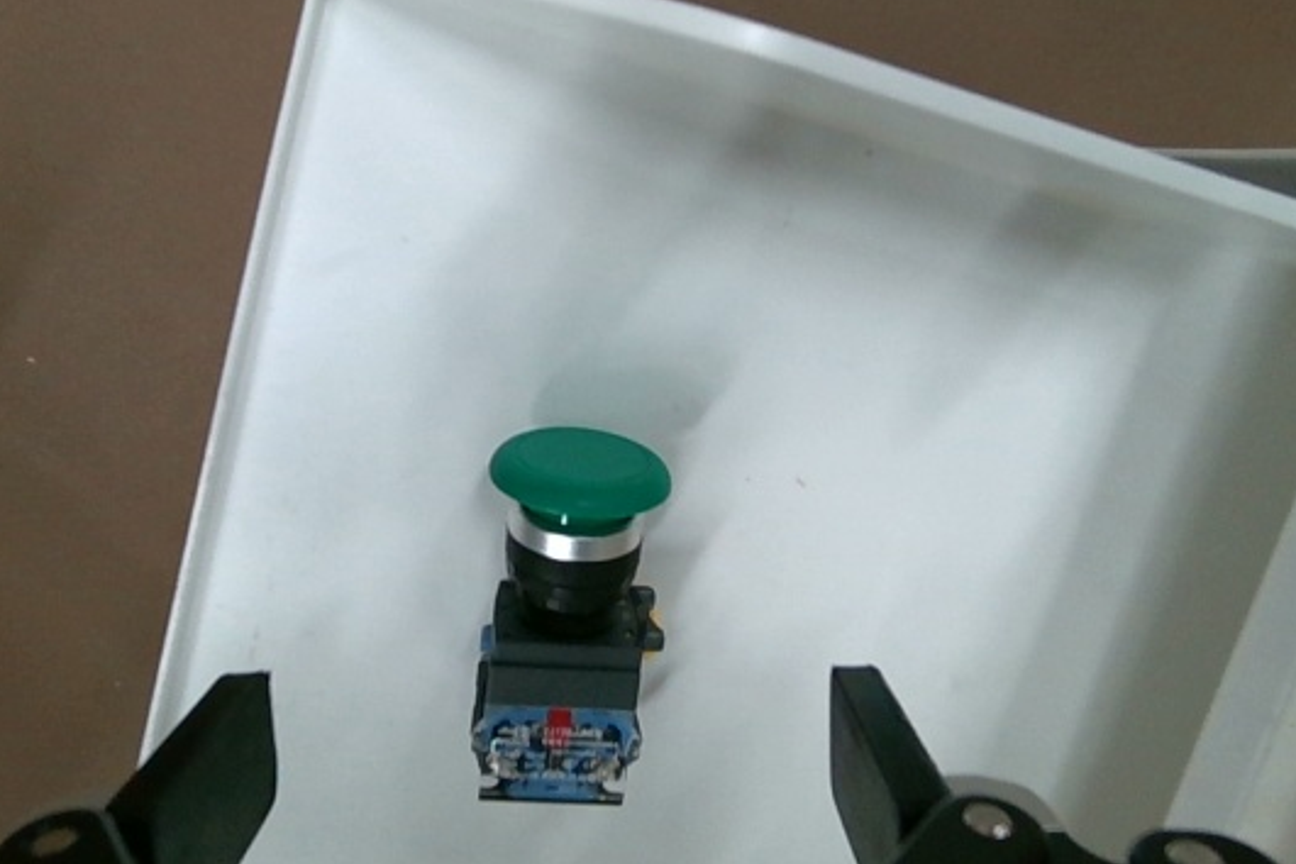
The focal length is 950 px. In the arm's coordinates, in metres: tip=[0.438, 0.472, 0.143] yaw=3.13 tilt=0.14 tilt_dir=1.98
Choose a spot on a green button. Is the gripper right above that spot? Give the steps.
Green button: at (584, 482)
Where the gripper would land: (550, 589)
Gap right in the image ~ 0.008 m
Gap up in the image ~ 0.023 m
Image right, in the arm's axes = (cos(yaw), sin(yaw)) = (cos(3.13), sin(3.13)) = (-1.000, 0.012)
Image up, in the arm's axes = (-sin(yaw), cos(yaw)) = (-0.012, -1.000)
Move = gap right * image right + gap up * image up = 0.008 * (-1.000, 0.012) + 0.023 * (-0.012, -1.000) = (-0.008, -0.023) m
Goal = tip + move = (0.438, 0.472) + (-0.008, -0.023) = (0.430, 0.449) m
Length of the move = sqrt((-0.008)**2 + (-0.023)**2) = 0.024 m
Lined up (within 0.02 m)? 0.024 >= 0.02, so no
